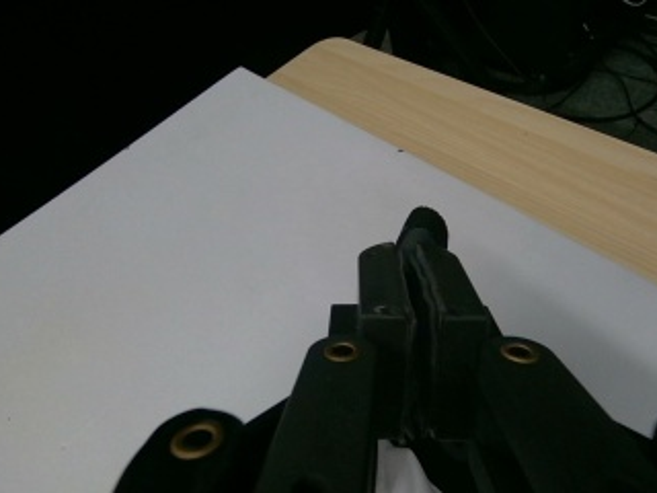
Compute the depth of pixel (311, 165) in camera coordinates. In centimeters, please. About 30.4 centimeters.
